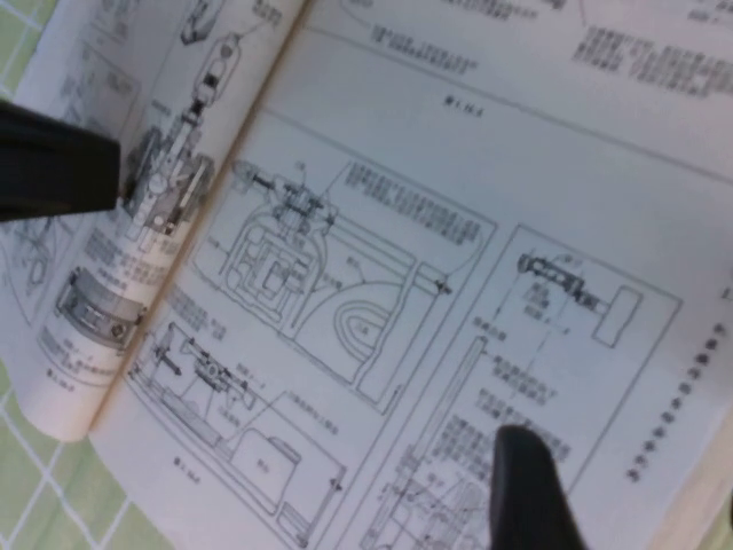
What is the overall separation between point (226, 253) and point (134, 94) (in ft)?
0.237

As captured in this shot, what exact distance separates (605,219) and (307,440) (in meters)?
0.109

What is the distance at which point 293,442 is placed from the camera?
21.9 cm

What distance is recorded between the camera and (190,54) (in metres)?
0.248

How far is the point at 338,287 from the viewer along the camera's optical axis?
0.726 feet

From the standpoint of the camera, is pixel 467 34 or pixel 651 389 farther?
pixel 467 34

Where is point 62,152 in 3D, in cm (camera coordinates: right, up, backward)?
(-10.0, 4.6, -23.3)

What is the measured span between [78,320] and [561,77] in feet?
0.618

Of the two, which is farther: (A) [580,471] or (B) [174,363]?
(B) [174,363]

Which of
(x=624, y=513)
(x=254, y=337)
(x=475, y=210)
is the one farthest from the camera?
(x=254, y=337)

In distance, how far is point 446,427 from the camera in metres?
0.193

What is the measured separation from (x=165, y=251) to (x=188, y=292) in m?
0.018

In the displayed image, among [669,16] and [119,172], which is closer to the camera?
[669,16]

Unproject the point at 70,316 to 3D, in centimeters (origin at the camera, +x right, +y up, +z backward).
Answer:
(-11.0, -1.0, -26.3)

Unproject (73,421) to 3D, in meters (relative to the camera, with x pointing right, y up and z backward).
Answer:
(-0.111, -0.050, -0.269)

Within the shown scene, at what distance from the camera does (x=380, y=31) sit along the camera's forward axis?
234 mm

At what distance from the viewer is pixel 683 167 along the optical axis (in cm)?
17.4

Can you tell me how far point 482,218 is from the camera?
0.200 metres

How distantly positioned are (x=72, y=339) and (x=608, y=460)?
0.632 ft

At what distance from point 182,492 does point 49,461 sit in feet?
0.315

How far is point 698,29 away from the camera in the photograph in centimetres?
18.2

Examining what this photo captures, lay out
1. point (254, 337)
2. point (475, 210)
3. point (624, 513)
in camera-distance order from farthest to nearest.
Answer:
point (254, 337)
point (475, 210)
point (624, 513)

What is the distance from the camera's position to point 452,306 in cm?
19.9
